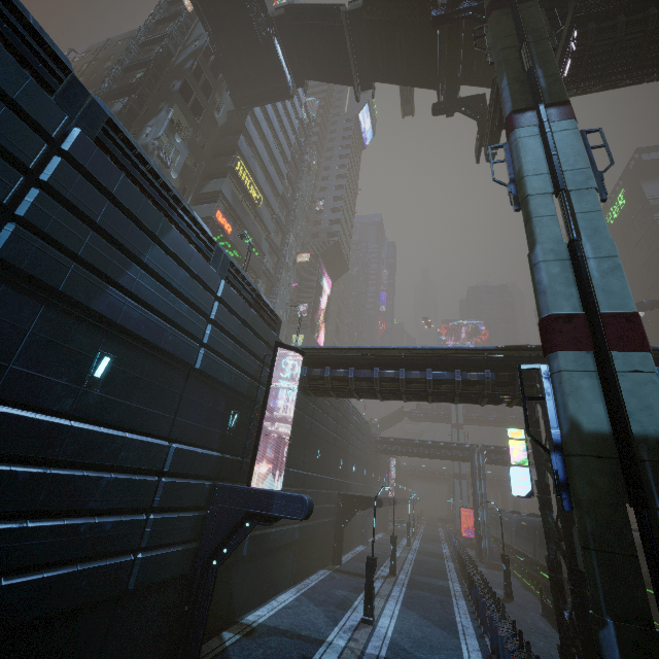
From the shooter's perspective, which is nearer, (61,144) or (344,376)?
(61,144)

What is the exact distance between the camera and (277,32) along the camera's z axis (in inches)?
1091

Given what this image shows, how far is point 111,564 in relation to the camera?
26.2 ft

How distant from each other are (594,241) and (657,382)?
4.24 m

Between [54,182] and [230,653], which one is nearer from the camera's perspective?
[54,182]

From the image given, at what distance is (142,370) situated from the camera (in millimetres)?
9164

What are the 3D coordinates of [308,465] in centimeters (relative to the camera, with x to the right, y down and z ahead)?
(-137, 882, 2131)

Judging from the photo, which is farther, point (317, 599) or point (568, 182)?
point (317, 599)

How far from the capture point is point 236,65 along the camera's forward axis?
29.6m

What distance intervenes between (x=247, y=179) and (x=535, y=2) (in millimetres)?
24306

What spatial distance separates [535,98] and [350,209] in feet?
195

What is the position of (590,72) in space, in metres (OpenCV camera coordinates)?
(14.73, -14.50, 18.59)

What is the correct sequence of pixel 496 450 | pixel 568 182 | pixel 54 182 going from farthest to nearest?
pixel 496 450, pixel 568 182, pixel 54 182

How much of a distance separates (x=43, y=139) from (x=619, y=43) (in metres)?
26.1

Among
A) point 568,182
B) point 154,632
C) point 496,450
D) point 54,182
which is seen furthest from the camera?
point 496,450

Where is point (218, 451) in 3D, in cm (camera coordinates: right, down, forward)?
(-428, 471, 1273)

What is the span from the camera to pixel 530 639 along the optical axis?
1530 centimetres

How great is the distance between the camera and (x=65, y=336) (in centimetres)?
724

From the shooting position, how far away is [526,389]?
15312 millimetres

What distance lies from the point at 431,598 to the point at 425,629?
5651 millimetres

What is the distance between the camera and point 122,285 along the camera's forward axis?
837cm

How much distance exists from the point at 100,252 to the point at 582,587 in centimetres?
1856

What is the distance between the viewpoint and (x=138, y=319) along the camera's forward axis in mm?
8805
